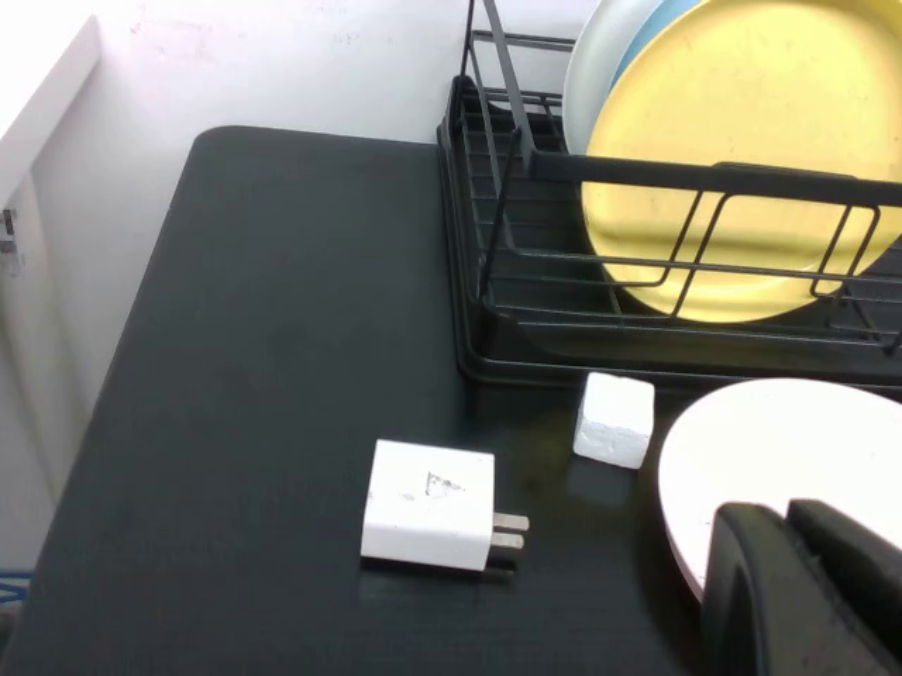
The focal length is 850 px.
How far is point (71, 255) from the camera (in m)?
0.76
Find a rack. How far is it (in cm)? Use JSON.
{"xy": [543, 317], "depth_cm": 48.8}
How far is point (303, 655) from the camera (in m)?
0.33
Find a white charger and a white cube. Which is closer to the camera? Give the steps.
White charger: pixel (430, 514), depth ≈ 34.9 cm
White cube: pixel (615, 423), depth ≈ 41.3 cm
Compare the depths: 34.9 < 41.3
Closer: white charger
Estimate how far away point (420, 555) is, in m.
0.35
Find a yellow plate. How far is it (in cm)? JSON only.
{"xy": [781, 83], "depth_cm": 44.8}
